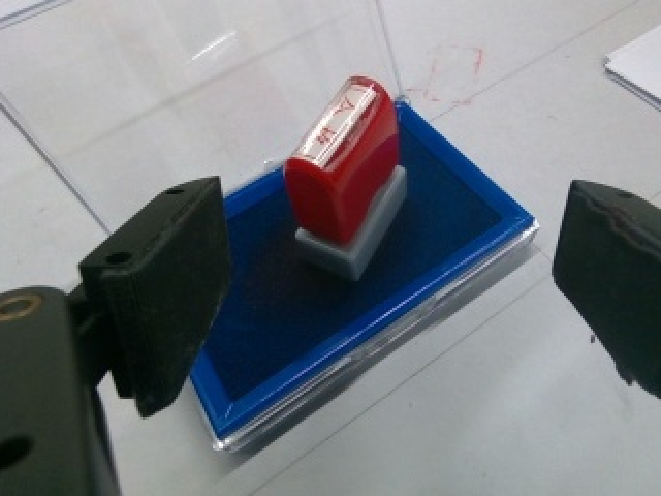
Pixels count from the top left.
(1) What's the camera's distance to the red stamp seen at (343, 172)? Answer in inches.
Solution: Looks like 5.1 in.
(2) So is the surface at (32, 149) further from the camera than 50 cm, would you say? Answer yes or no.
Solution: no
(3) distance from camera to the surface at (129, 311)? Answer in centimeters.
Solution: 7.4 cm or so.
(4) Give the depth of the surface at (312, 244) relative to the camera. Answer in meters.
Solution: That's 0.156 m.
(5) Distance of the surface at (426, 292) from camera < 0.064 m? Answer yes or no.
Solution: no
